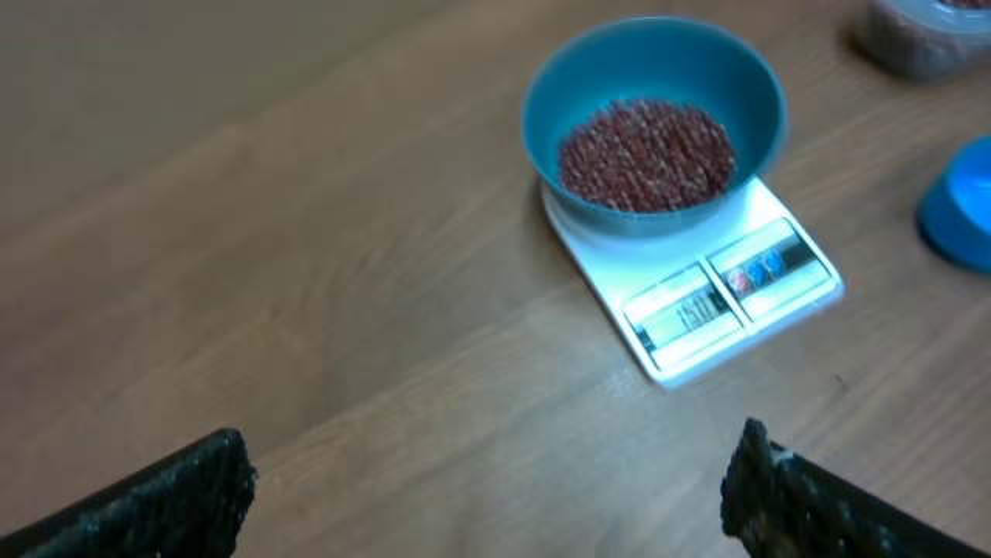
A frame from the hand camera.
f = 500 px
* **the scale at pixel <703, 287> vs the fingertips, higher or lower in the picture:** Higher.
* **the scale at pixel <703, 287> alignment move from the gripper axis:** 15cm right, 9cm down.
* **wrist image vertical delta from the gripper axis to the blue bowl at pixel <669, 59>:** 6cm up.
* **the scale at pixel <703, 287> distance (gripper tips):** 31cm.
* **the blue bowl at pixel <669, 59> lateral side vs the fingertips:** Right.
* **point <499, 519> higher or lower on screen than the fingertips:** Lower.
